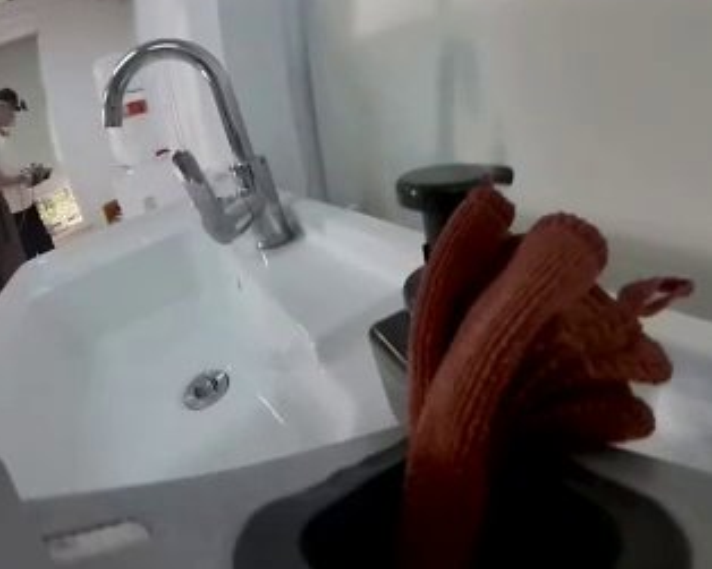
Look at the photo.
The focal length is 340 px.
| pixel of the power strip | No power strip in this image |
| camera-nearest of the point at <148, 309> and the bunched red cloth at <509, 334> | The bunched red cloth at <509, 334> |
